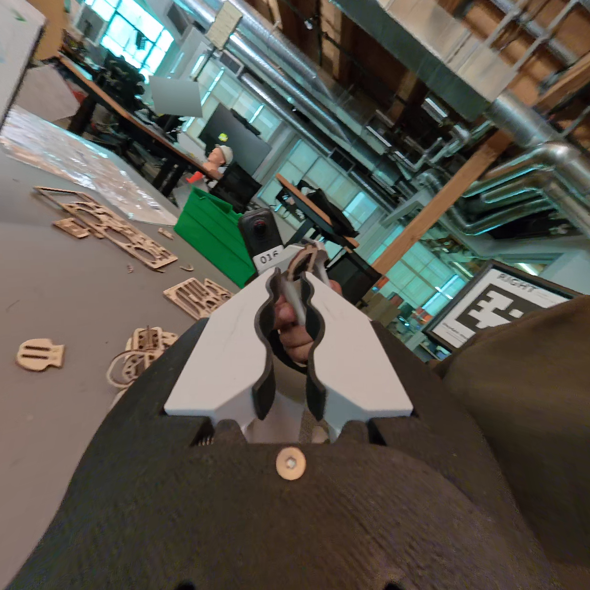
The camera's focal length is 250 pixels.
Prompt: Estimate depth: the spot at (x=553, y=84). In millimetres, please. Answer in JSON.
Response: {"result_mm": 2197}

Prompt: Checking: how far is the spot at (x=21, y=75) from my camera right now? In millimetres, please. Answer in JSON.
Response: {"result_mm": 199}

Prompt: Looking at this photo, what's the depth of the spot at (x=554, y=193)? In millimetres, please. Answer in JSON.
Response: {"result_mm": 2084}

Prompt: farther from camera: the spot at (x=304, y=284) or the spot at (x=381, y=17)? Answer in JSON.
Response: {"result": "spot at (x=381, y=17)"}

Prompt: Find the depth of the spot at (x=479, y=343). In millimetres, please. Answer in JSON.
Response: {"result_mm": 324}

Prompt: Is the separation between the spot at (x=39, y=127) and the camera under 280 mm? Answer in JSON.
Response: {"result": false}

Prompt: how far apart the spot at (x=39, y=127) and the spot at (x=554, y=193)
In millimetres, please. Answer in JSON.
Response: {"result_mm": 3168}

